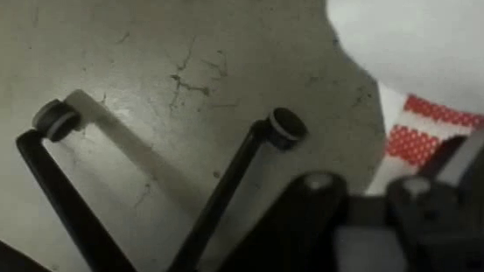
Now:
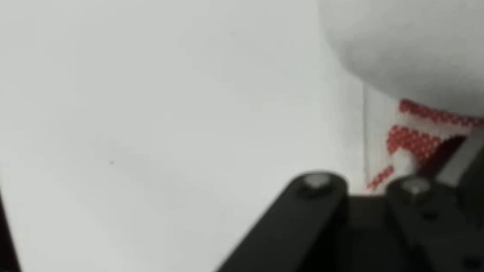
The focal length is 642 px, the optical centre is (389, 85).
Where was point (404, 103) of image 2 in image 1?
moved
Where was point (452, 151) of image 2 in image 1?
on the gripper
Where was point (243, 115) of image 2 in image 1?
out of view
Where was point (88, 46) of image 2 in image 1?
out of view
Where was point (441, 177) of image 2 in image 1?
on the gripper
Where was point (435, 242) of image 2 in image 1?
on the gripper
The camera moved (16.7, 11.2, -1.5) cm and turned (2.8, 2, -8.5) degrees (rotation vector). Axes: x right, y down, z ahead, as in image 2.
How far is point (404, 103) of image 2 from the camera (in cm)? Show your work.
Same point in image 1: it moved, so can't triangulate
Depth ≈ 17.3 cm
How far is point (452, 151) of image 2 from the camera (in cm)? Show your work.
Same point in image 1: it moves with the camera, so can't triangulate
Depth ≈ 15.3 cm
